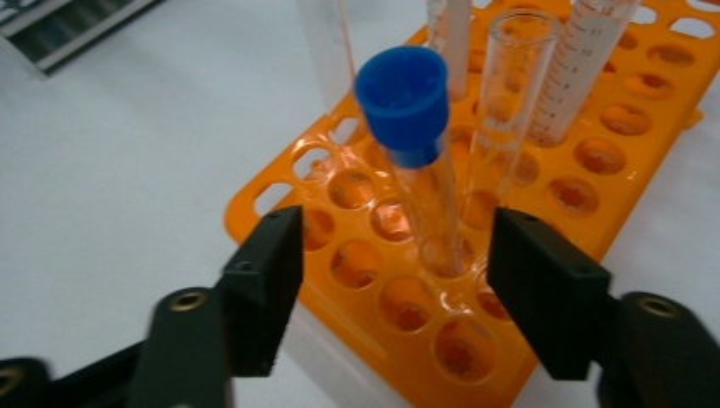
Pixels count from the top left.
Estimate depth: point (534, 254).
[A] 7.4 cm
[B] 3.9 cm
A

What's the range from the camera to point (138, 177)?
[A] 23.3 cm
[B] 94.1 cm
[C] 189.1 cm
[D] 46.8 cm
A

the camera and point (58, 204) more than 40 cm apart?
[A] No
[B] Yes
A

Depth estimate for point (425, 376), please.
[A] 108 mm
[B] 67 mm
A

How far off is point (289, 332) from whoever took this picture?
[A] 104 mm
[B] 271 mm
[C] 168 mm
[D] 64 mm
C

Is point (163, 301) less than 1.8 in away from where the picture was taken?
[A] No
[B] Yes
A

